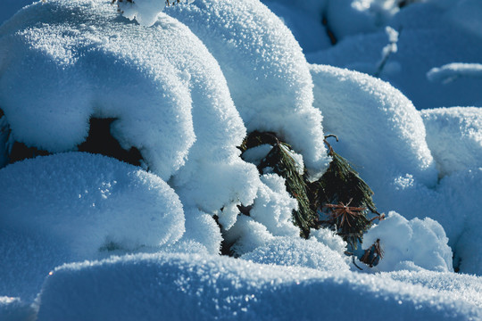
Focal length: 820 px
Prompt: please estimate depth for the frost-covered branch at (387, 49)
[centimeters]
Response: 164.7 cm

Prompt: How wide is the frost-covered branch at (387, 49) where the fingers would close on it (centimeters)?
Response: 2.7 cm

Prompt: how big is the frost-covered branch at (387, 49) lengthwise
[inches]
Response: 3.9 in

